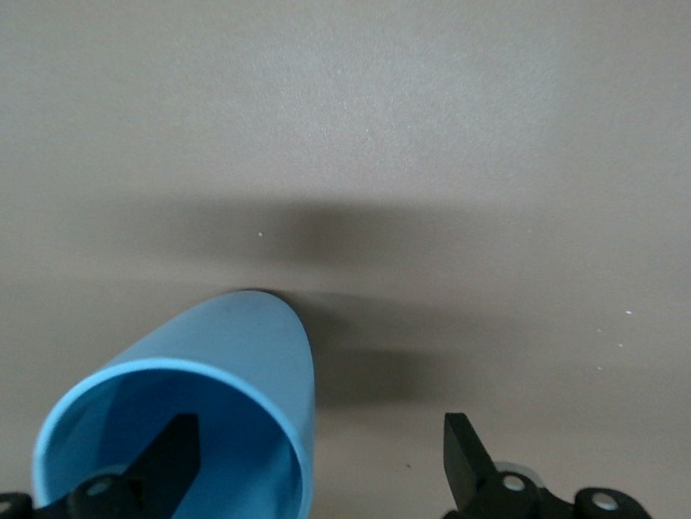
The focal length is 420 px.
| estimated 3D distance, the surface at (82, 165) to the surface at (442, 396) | 9.0in. |
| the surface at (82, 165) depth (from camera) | 8.2in. |
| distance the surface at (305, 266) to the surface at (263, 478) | 4.0in. |
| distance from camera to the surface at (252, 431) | 7.8in. |
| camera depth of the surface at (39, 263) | 8.7in. |
